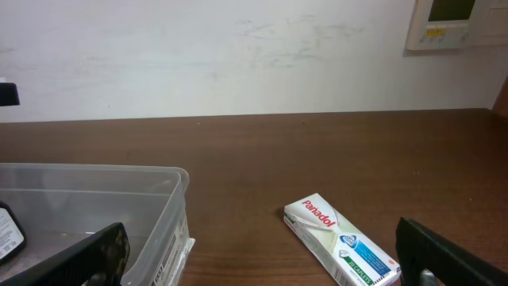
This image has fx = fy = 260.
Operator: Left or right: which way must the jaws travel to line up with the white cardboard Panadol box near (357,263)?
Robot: right
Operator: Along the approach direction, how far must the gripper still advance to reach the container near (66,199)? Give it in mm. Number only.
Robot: 164
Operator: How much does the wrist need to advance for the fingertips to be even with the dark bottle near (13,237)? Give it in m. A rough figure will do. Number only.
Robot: 0.14
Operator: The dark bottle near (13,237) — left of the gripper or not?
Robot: yes
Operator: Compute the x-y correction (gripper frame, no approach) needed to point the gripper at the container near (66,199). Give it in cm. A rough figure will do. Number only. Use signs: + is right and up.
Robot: (-21, -11)
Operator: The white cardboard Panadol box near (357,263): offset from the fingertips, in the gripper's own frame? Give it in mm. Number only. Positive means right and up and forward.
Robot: (97, -129, 98)
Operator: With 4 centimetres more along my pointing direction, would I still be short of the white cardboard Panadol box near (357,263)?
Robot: yes
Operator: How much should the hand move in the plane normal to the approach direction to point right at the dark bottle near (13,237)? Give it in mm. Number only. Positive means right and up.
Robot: (-267, -144)
